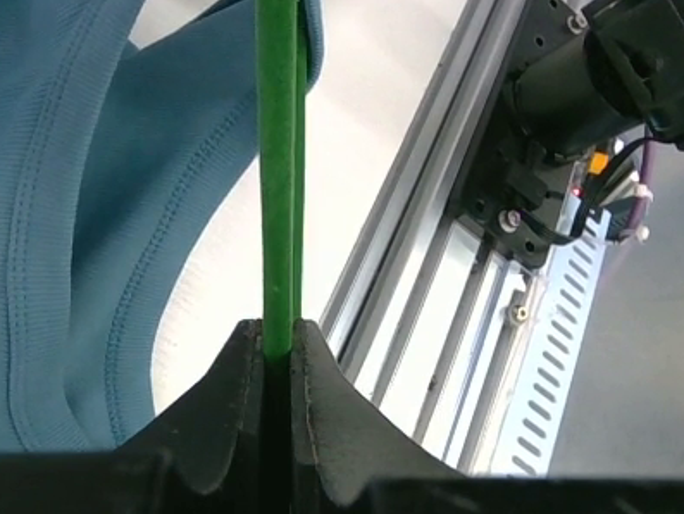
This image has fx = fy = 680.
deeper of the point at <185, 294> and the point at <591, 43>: the point at <591, 43>
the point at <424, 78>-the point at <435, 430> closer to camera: the point at <435, 430>
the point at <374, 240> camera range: 14 inches
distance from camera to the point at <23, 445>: 9 inches
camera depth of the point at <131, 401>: 10 inches
